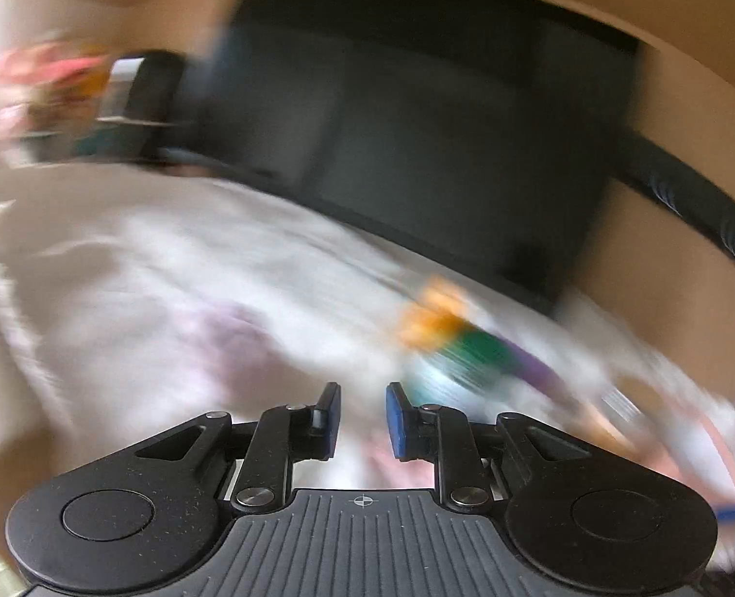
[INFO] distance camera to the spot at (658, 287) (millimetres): 450
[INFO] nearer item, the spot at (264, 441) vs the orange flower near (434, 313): spot at (264, 441)
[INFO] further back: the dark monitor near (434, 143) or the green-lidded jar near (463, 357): dark monitor
